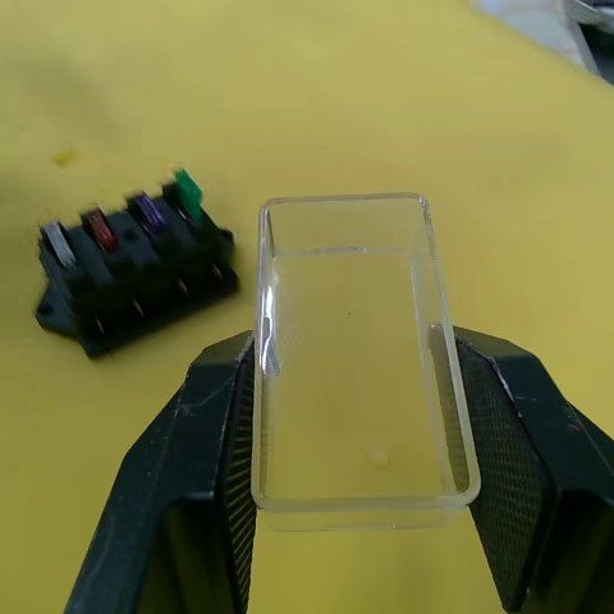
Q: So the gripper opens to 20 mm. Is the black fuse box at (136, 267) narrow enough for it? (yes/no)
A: No
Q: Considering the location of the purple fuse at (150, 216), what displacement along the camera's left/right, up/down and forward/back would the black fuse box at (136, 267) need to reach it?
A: Right: 3 mm, up: 19 mm, forward: 6 mm
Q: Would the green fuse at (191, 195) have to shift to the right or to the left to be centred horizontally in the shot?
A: Right
